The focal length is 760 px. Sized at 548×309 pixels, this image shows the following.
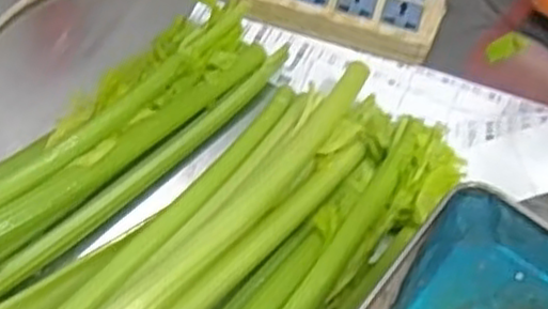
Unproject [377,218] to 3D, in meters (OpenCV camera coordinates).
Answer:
(0.076, 0.047, 0.569)

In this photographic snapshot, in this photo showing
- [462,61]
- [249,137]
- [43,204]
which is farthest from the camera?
[462,61]

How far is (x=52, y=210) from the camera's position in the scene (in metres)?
0.550

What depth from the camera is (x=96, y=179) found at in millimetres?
570

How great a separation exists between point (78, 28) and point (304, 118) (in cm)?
38.0

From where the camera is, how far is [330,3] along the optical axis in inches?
26.95

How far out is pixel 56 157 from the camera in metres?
0.556

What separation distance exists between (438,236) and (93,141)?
263 mm

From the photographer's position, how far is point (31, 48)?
2.708ft

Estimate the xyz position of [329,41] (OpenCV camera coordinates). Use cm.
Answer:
(4.9, -10.1, 68.2)

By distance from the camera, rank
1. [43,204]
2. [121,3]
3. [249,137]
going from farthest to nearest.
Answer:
[121,3]
[249,137]
[43,204]

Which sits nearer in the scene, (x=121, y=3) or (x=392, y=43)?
(x=392, y=43)

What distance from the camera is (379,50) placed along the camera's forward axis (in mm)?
685

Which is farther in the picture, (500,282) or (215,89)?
(215,89)

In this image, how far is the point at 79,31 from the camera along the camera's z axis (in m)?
0.860

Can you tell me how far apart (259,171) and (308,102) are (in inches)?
2.96

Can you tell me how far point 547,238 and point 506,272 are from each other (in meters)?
0.034

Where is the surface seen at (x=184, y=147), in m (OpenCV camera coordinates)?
(-0.073, -0.006, 0.613)

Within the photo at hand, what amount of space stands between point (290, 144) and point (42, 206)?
19.3 centimetres

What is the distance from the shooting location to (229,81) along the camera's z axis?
0.631 meters

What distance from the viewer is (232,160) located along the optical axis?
0.588 m

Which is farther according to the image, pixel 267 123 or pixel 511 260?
pixel 267 123

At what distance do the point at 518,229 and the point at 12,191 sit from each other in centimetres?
34.9
